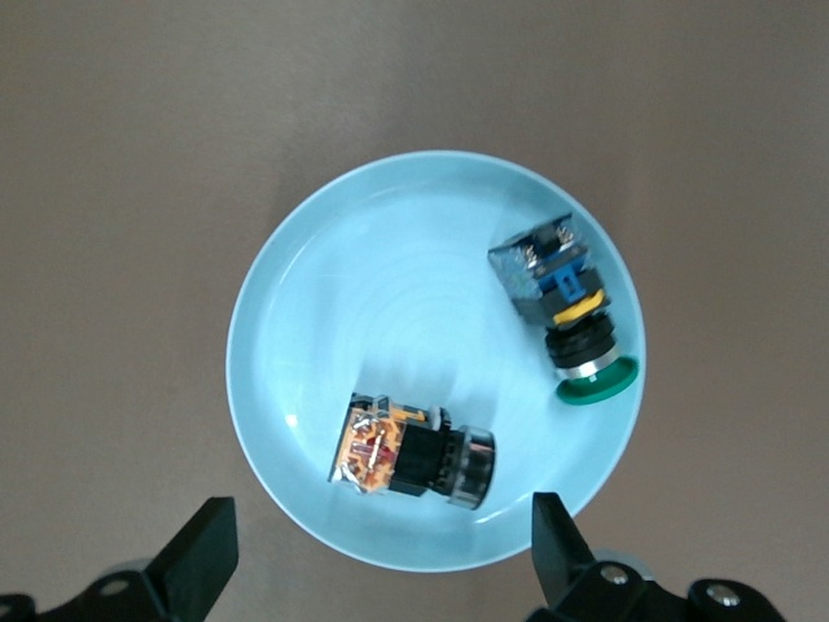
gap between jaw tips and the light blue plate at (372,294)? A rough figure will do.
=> 4 in
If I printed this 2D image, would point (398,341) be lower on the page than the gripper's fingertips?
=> no
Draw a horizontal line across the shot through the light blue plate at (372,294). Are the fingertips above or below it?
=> below
